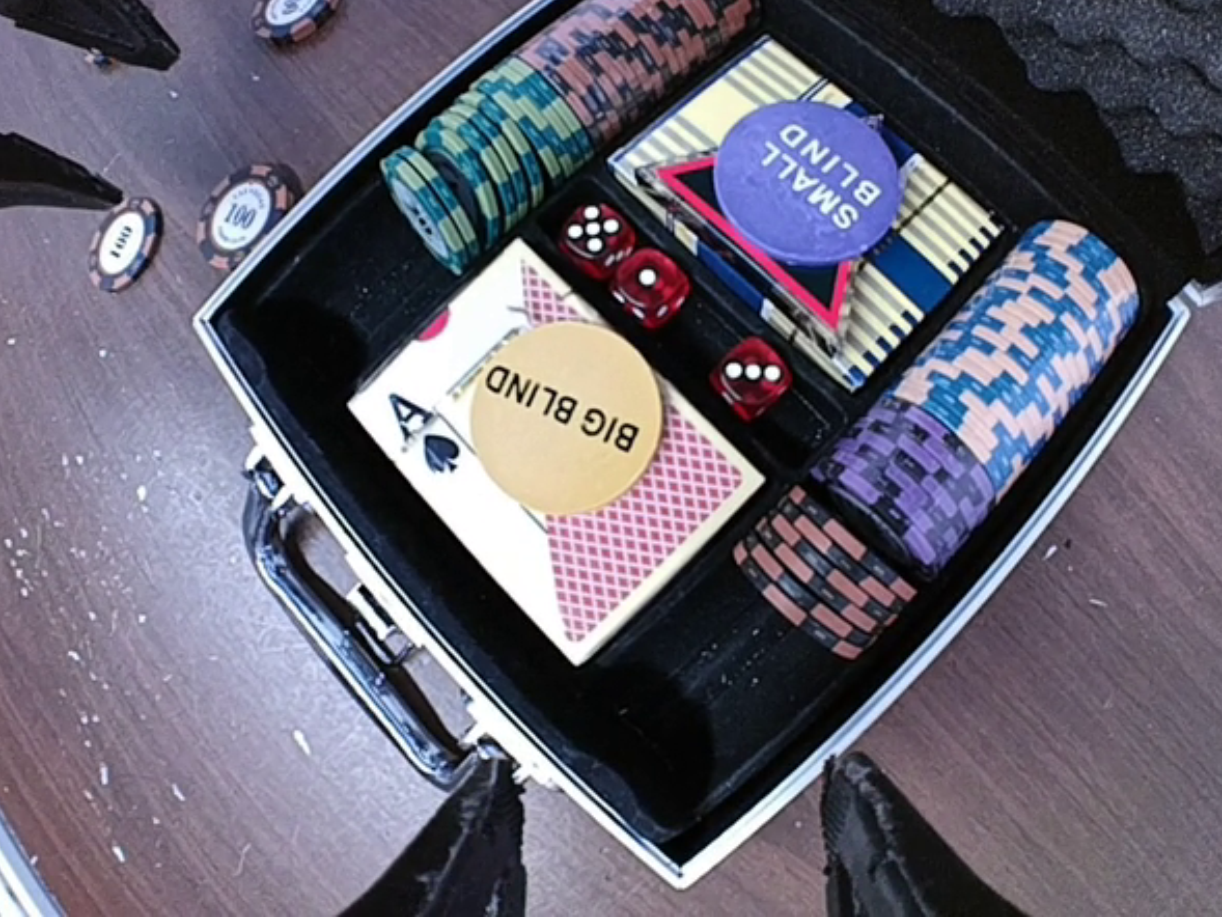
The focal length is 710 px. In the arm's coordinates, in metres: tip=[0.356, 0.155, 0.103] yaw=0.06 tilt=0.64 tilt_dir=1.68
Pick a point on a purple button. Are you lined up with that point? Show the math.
Purple button: at (806, 171)
Spot straight below the gripper: (684, 694)
Gap right in the picture ≈ 0.034 m
Gap up in the picture ≈ 0.127 m
Picture right, in the arm's axes = (cos(yaw), sin(yaw)) = (cos(0.06), sin(0.06)) = (0.998, 0.060)
Picture up, in the arm's axes = (-sin(yaw), cos(yaw)) = (-0.060, 0.998)
Move = gap right × picture right + gap up × picture up = 0.034 × (0.998, 0.060) + 0.127 × (-0.060, 0.998) = (0.026, 0.129) m
New position = tip + move = (0.356, 0.155) + (0.026, 0.129) = (0.382, 0.284) m
Distance to move = √(0.026² + 0.129²) = 0.132 m
Lined up (within 0.02 m)? 0.132 ≥ 0.02, so no
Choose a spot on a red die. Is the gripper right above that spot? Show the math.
Red die: at (750, 378)
Spot straight below the gripper: (684, 694)
Gap right in the picture ≈ 0.018 m
Gap up in the picture ≈ 0.080 m
Picture right, in the arm's axes = (cos(yaw), sin(yaw)) = (cos(0.06), sin(0.06)) = (0.998, 0.060)
Picture up, in the arm's axes = (-sin(yaw), cos(yaw)) = (-0.060, 0.998)
Move = gap right × picture right + gap up × picture up = 0.018 × (0.998, 0.060) + 0.080 × (-0.060, 0.998) = (0.013, 0.081) m
New position = tip + move = (0.356, 0.155) + (0.013, 0.081) = (0.369, 0.236) m
Distance to move = √(0.013² + 0.081²) = 0.082 m
Lined up (within 0.02 m)? 0.082 ≥ 0.02, so no
